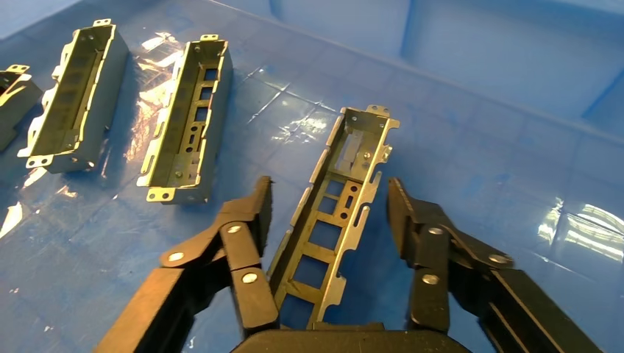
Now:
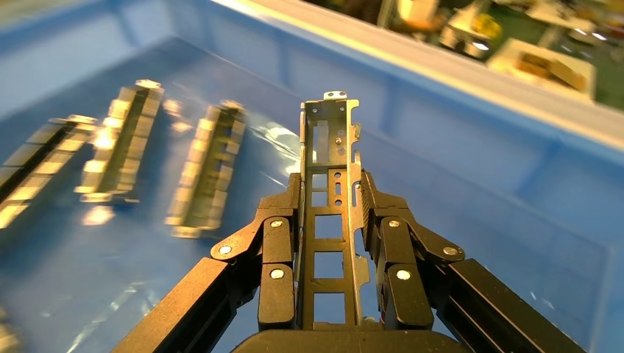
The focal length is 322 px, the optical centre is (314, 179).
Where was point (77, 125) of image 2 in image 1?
[18, 79]
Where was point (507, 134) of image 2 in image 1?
[579, 33]
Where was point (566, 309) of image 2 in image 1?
out of view
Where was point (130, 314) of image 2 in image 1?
[100, 306]
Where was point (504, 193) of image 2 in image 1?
[564, 119]
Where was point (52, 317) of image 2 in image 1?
out of view
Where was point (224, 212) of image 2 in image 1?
[215, 168]
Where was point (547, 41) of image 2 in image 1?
out of view
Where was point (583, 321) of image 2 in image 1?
out of view
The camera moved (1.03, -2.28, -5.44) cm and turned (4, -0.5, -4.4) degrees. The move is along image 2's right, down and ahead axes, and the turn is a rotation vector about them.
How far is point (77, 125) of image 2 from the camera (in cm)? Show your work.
In image 1: (18, 79)
Lens distortion: small
With the camera's turn undone = (18, 79) rotated by (-4, 0.5, 4.4) degrees = (37, 82)
Parallax in y = 82 − 125 = -43 px
Pixels from centre = 82 − 179 = -97 px
Depth = (focal length × move down − pixels from centre × move ahead) / parallax = (322 × (-2.28) − (-97) × (-5.44)) / (-43) = (-734.16 − 527.68) / (-43) = -1261.84 / (-43) = 29.3 cm
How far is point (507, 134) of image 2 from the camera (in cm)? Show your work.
In image 1: (579, 33)
Lens distortion: small
With the camera's turn undone = (579, 33) rotated by (-4, 0.5, 4.4) degrees = (586, 79)
Parallax in x = 586 − 507 = 79 px
Pixels from centre = 586 − 314 = 272 px
Depth = (focal length × move right − pixels from centre × move ahead) / parallax = (322 × 1.03 − 272 × (-5.44)) / 79 = (331.66 − (-1479.68)) / 79 = 1811.34 / 79 = 22.9 cm
